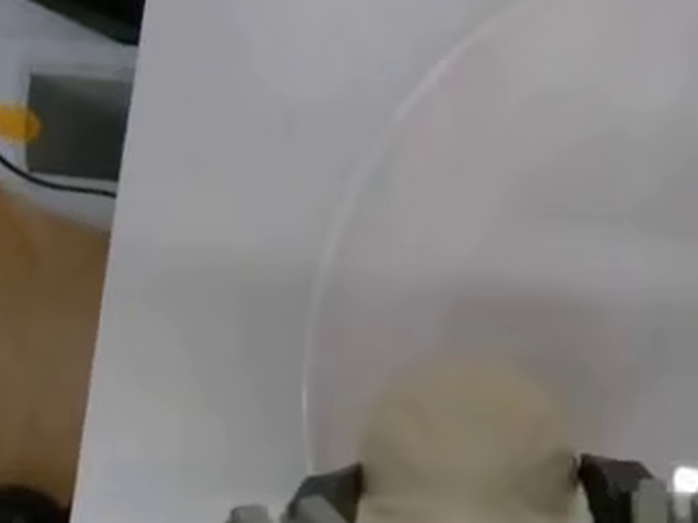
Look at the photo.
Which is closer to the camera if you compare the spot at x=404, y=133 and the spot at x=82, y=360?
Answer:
In the depth comparison of the spot at x=404, y=133 and the spot at x=82, y=360, the closer one is the spot at x=404, y=133.
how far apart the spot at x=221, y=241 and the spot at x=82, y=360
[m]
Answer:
Taking depth into account, the spot at x=221, y=241 and the spot at x=82, y=360 are 0.883 metres apart.
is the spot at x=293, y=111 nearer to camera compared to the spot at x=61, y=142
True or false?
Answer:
true
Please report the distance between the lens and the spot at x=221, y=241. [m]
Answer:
Measured from the camera, the spot at x=221, y=241 is 0.283 metres away.
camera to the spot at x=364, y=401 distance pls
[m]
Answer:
The depth at the spot at x=364, y=401 is 0.256 metres.
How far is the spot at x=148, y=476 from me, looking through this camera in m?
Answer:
Seen from the camera, the spot at x=148, y=476 lies at a depth of 0.277 metres.
